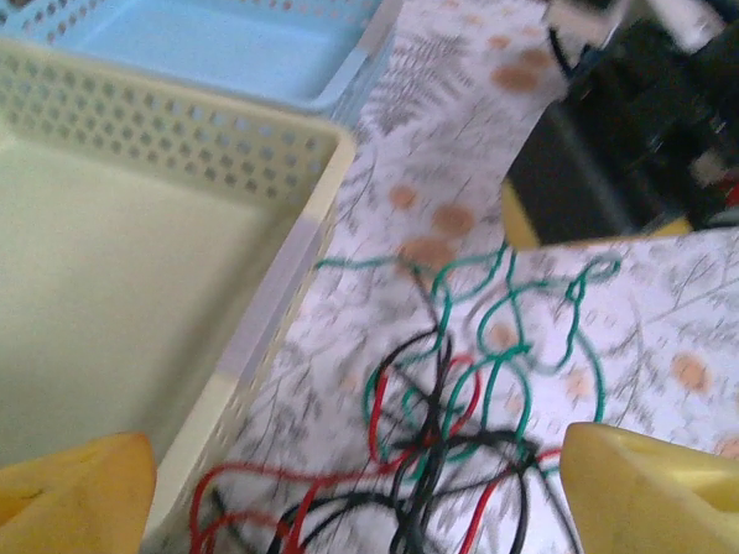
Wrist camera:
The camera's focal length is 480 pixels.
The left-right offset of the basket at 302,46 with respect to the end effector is 4.4 centimetres to the left.
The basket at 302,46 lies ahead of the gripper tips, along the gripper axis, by 41.3 centimetres.
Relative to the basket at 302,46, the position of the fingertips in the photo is lower.
